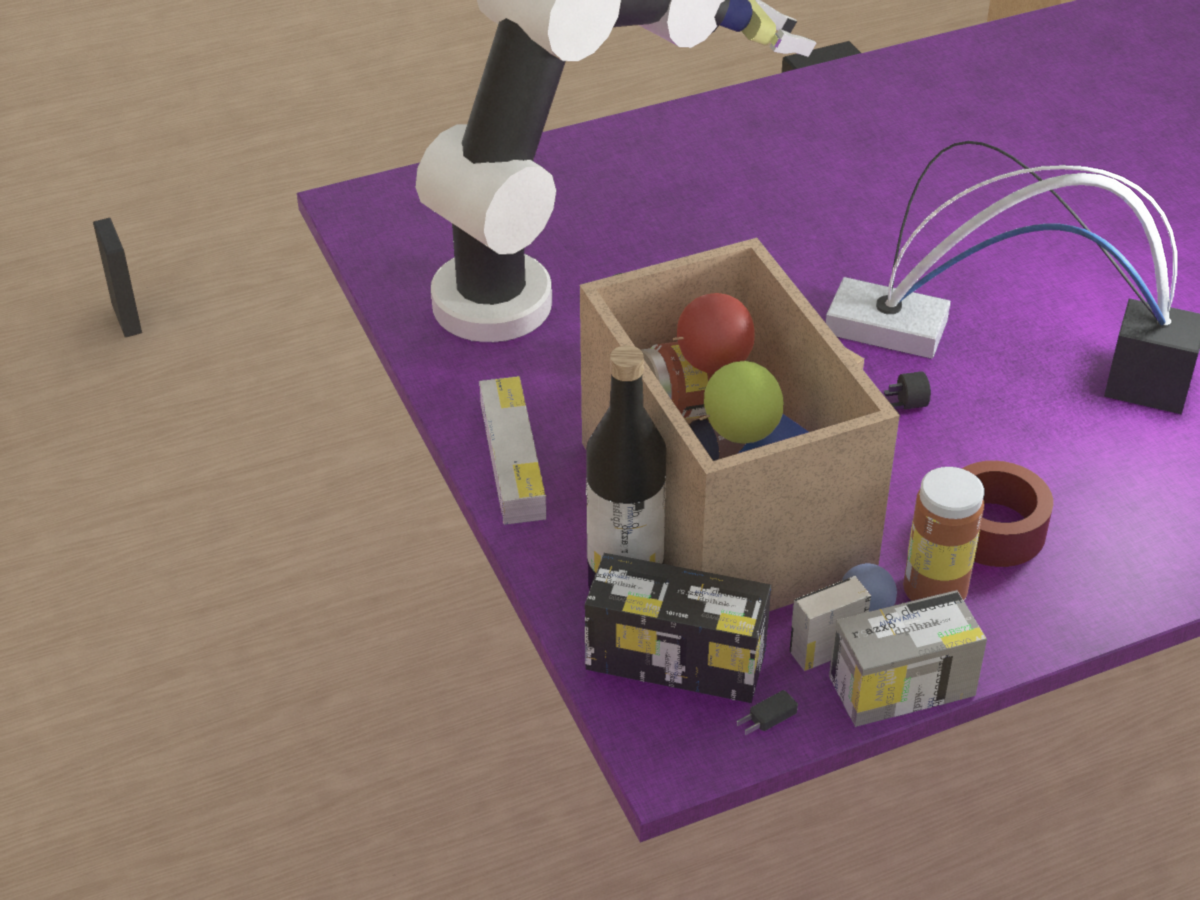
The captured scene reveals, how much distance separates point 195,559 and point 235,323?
2.057 ft

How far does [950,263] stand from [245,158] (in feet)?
7.510

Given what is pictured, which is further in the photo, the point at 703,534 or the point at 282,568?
the point at 282,568

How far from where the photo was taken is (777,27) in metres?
2.443

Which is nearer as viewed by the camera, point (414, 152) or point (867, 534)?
point (867, 534)

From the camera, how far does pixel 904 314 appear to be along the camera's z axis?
86.31 inches

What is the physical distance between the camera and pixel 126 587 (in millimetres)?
3186

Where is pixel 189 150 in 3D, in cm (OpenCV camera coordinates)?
(-88.5, -64.6, 411.5)

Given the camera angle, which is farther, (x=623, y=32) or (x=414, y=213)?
(x=623, y=32)

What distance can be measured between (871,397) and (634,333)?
29.6 centimetres

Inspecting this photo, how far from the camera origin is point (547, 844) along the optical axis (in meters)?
2.809

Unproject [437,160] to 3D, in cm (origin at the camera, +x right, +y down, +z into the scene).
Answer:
(-18.0, -32.1, 211.7)

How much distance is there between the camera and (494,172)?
2.079 metres

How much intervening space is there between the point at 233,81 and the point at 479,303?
231.4 centimetres

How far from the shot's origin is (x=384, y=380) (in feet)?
11.693

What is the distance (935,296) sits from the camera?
226.7cm

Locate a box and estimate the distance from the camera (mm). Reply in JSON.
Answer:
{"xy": [906, 657], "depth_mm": 1751}

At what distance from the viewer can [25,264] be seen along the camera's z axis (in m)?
3.826
